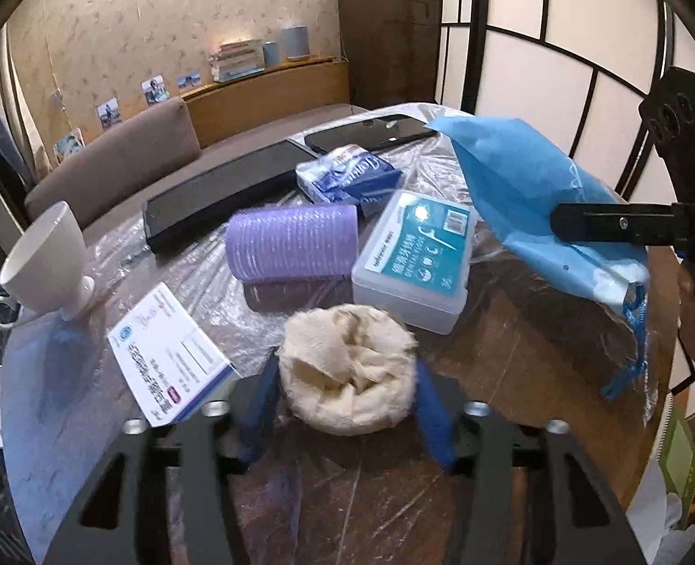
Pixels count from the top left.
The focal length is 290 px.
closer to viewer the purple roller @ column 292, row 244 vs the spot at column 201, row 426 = the spot at column 201, row 426
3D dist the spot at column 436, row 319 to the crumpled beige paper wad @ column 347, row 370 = 5 centimeters
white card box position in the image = column 171, row 351
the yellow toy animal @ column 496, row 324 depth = no yellow toy animal in view
